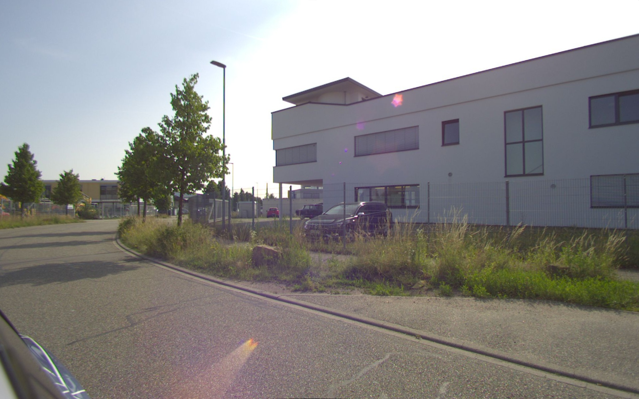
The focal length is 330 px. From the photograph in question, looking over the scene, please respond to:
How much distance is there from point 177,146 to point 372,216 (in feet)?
21.6

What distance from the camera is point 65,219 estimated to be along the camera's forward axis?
34.1 metres

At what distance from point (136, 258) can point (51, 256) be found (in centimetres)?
280

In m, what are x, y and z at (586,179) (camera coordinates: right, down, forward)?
(13.57, -0.93, 16.58)

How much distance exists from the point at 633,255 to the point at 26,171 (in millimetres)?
36712

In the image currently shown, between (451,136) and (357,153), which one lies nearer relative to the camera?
(451,136)

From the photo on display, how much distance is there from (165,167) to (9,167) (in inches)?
1039

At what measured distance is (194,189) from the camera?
1030 centimetres

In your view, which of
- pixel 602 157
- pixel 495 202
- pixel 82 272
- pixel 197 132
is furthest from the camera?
pixel 495 202

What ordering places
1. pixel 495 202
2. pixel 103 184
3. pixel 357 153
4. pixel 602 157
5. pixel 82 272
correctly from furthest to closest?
pixel 103 184, pixel 357 153, pixel 495 202, pixel 602 157, pixel 82 272

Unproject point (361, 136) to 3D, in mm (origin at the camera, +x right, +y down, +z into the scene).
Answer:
(3586, -4538, 25121)

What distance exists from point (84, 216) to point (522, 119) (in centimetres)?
5552

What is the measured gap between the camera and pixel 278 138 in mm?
30960

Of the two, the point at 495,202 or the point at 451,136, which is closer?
the point at 495,202

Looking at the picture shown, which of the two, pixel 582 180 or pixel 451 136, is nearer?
pixel 582 180

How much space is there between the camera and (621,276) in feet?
18.5

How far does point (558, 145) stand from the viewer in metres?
17.3

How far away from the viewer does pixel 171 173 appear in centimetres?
1031

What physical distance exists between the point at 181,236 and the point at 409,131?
57.5 feet

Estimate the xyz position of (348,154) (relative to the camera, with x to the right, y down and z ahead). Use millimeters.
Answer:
(2639, -3327, 25915)

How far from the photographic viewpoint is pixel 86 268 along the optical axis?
8.35 meters

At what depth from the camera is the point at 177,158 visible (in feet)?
35.7

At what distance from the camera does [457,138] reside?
2433cm
